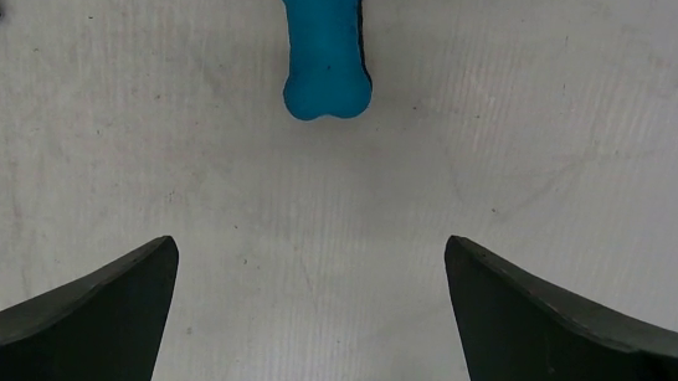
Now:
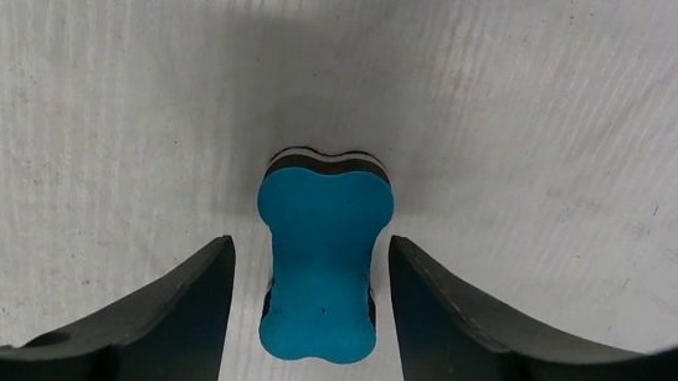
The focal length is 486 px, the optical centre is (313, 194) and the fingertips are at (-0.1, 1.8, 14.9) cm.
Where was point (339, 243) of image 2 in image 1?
[333, 4]
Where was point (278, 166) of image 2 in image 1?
out of view
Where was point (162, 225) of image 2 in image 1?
[210, 36]
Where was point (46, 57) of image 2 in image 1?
out of view
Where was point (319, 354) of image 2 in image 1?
[330, 111]
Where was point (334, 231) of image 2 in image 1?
out of view
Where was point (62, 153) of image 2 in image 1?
out of view
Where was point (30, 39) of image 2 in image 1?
out of view
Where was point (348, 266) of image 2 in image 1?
[342, 23]
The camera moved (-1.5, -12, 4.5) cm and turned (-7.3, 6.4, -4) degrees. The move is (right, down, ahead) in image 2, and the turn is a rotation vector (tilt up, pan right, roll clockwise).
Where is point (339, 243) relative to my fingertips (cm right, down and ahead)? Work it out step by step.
Same point in image 1: (333, 4)
Lens distortion: small
With the camera's turn undone = (333, 4) rotated by (7.3, -6.4, 4) degrees = (294, -72)
Parallax in y = -72 − 243 = -315 px
Pixels from centre = -72 − 194 = -266 px
Depth = (focal length × move down − pixels from centre × move ahead) / parallax = (486 × (-12) − (-266) × 4.5) / (-315) = (-5832 − (-1197)) / (-315) = -4635 / (-315) = 14.7 cm
Right of the camera = (x − centre x) × depth / focal length = (339 − 313) × 14.7 / 486 = 0.8 cm
Down from the camera = (y − centre y) × depth / focal length = (243 − 194) × 14.7 / 486 = 1.5 cm
From the fingertips = (right, down, depth) − fingertips = (0.8, 1.5, 14.7) − (-0.1, 1.8, 14.9) = (0.9, -0.3, -0.2) cm
Between the fingers? yes
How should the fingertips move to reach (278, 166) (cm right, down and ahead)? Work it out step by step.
Same point in image 1: out of view, so can't triangulate
Estimated depth ≈ 13.9 cm
Right of the camera = (x − centre x) × depth / focal length = (278 − 313) × 13.9 / 486 = -1.0 cm
Down from the camera = (y − centre y) × depth / focal length = (166 − 194) × 13.9 / 486 = -0.8 cm
From the fingertips = (right, down, depth) − fingertips = (-1.0, -0.8, 13.9) − (-0.1, 1.8, 14.9) = (-0.9, -2.6, -1.0) cm
Between the fingers? no
